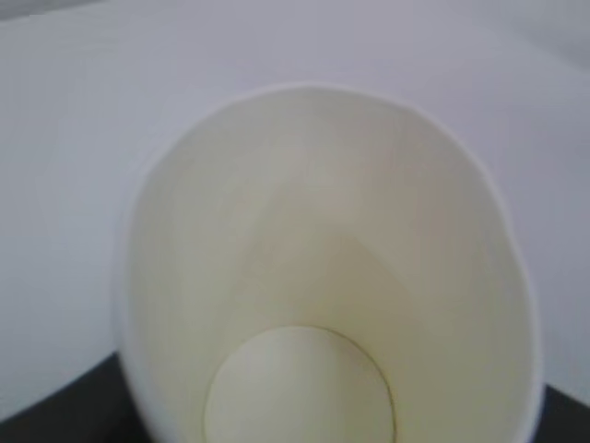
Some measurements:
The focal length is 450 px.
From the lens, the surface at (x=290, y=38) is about 319 mm away.
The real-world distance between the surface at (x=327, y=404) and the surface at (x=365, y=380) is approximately 15 mm.
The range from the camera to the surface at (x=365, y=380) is 151 mm.
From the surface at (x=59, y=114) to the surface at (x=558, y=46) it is 325 mm.
